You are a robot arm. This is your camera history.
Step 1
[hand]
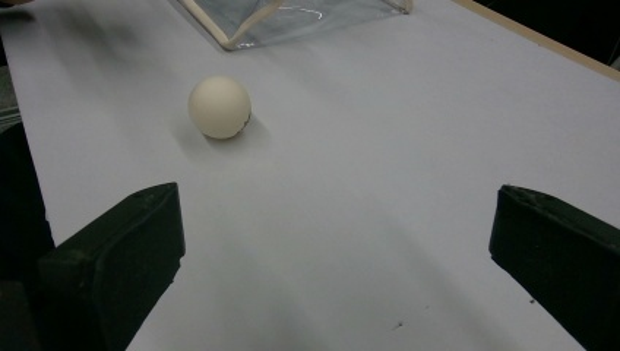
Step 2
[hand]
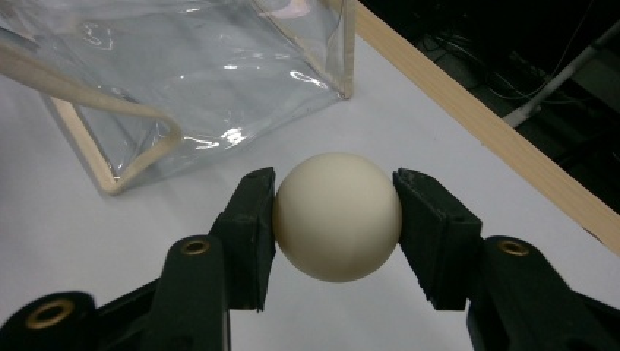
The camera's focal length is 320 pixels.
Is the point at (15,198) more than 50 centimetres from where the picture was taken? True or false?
False
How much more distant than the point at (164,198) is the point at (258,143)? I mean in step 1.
Just about 14.0 centimetres.
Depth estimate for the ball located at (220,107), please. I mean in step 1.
19.3 centimetres from the camera.
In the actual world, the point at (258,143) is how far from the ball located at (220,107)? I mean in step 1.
3.7 centimetres or so.
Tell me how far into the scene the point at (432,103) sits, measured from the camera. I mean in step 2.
Its depth is about 37.0 centimetres.
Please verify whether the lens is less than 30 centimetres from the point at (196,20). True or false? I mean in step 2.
False
